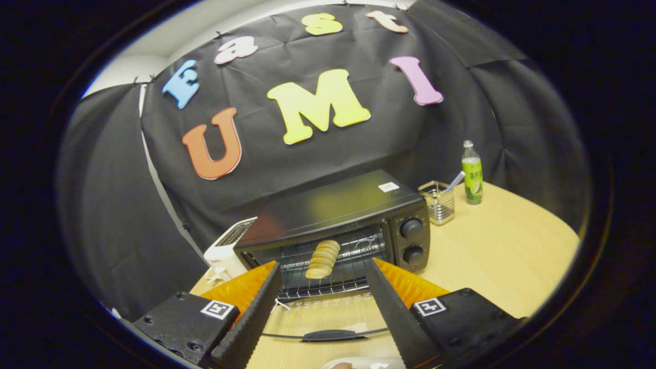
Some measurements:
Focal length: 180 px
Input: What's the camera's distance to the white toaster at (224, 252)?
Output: About 30.8 cm.
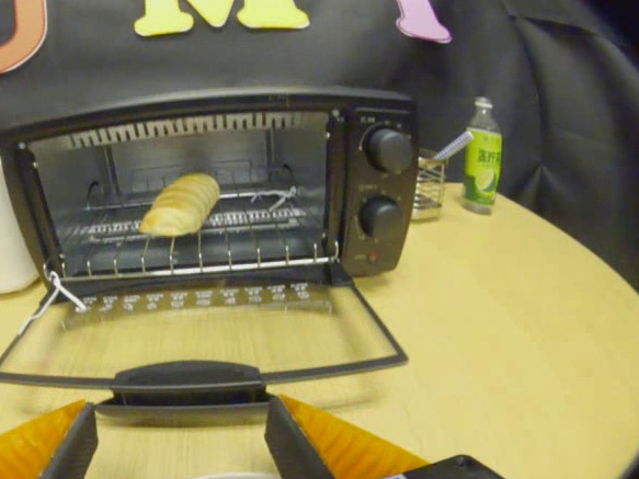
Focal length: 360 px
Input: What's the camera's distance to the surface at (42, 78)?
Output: About 46.3 cm.
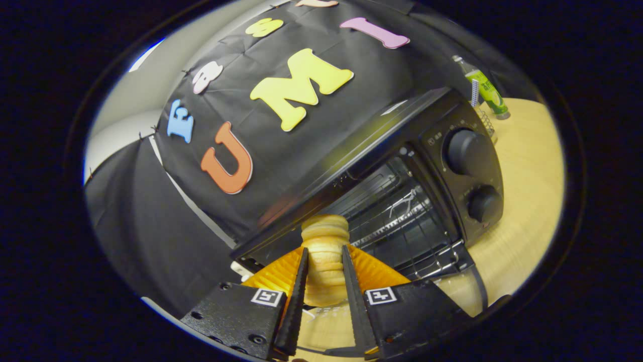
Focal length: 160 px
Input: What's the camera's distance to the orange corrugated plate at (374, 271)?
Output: About 9.4 cm.
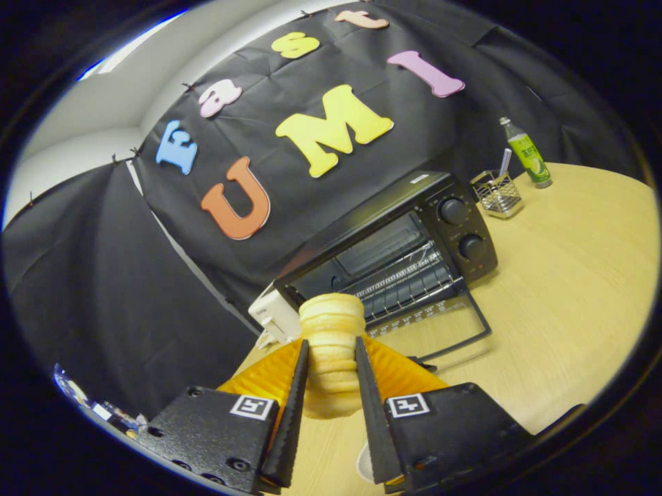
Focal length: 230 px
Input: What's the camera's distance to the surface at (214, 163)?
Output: About 83.3 cm.
